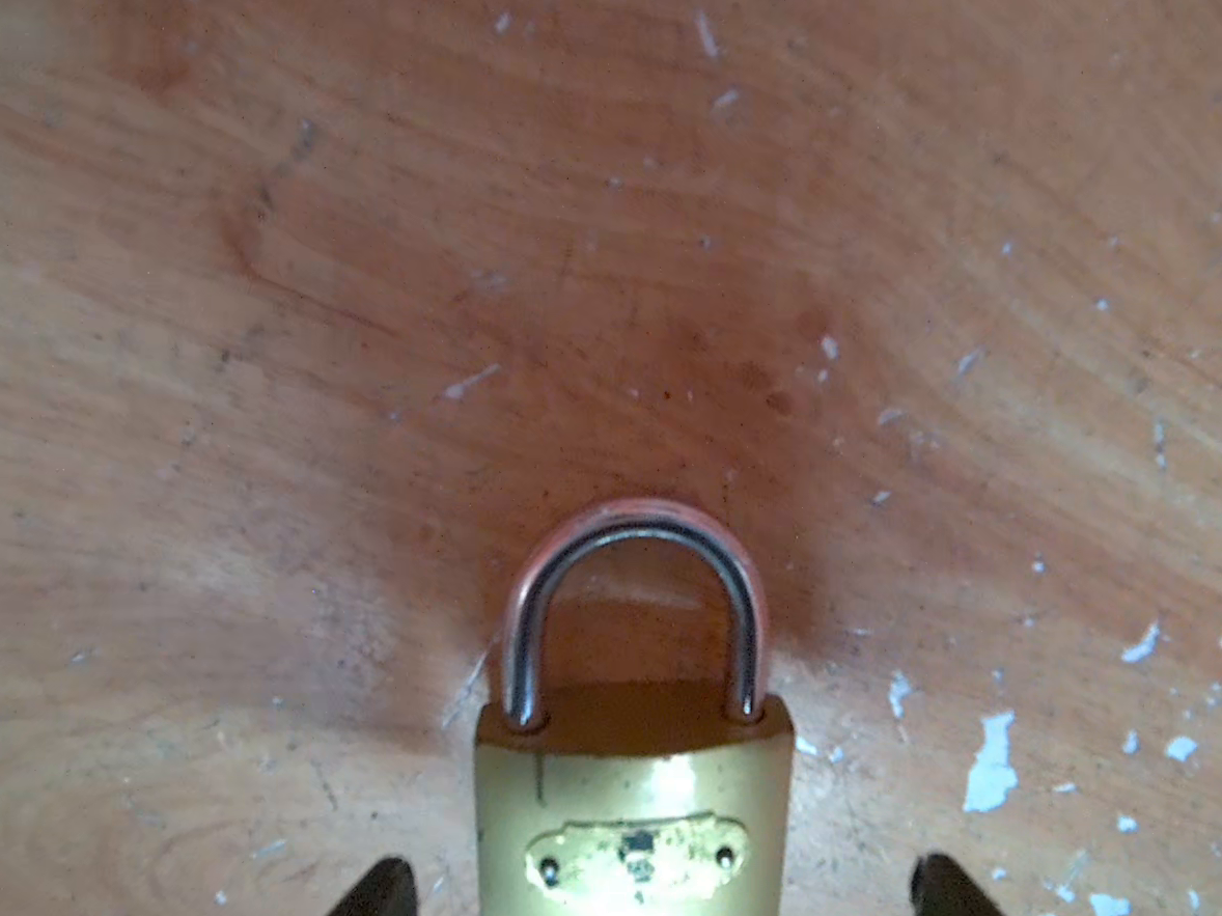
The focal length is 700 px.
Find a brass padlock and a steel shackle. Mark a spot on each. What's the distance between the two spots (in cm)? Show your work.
Brass padlock: pixel (633, 780), depth ~ 10.0 cm
Steel shackle: pixel (639, 516), depth ~ 10.0 cm
Offset in the image plane ~ 3.5 cm
Depth offset = 10.0 - 10.0 = 0.0 cm
Total distance = sqrt(offset in the image plane**2 + depth offset**2) = sqrt(3.5**2 + 0.0**2) = 3.5 cm
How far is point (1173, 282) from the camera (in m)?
0.107
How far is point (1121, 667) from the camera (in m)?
0.125
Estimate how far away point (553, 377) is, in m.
0.100
